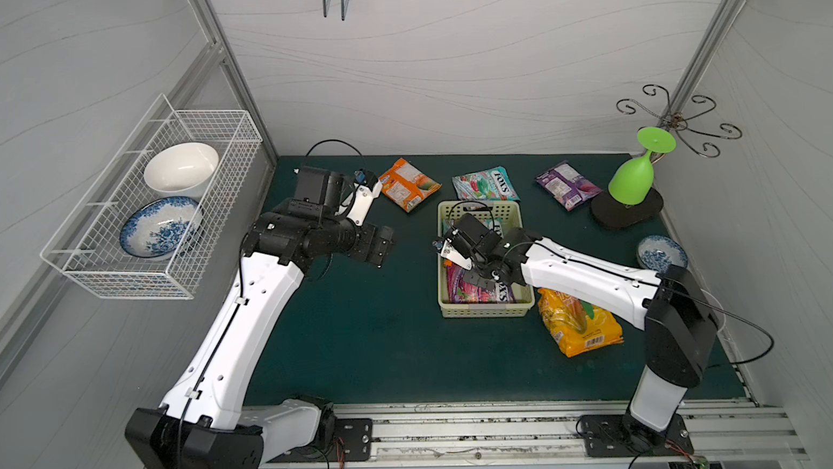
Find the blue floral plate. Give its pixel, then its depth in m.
(156, 228), 0.657 m
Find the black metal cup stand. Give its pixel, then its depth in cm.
(670, 122), 88.0 cm
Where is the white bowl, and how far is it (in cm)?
(186, 166), 73.4 cm
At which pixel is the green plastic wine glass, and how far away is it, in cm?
(630, 182), 87.0 cm
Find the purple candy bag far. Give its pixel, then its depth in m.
(568, 185), 1.150 m
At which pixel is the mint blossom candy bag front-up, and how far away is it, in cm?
(495, 183), 115.3 cm
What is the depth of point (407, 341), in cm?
87.1
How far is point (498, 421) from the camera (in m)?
0.783
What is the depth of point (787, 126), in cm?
78.4
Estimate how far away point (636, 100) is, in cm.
91.1
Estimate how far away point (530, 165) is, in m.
1.210
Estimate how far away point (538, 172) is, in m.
1.186
